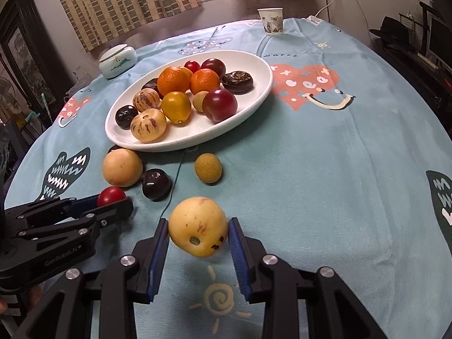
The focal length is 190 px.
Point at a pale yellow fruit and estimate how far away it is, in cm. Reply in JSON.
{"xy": [198, 222], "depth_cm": 10.7}
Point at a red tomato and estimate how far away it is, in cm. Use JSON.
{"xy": [110, 195], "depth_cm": 17.6}
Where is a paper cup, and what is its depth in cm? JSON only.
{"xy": [271, 17], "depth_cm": 36.3}
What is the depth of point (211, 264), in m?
0.137
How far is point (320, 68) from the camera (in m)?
0.249
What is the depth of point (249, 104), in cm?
23.0
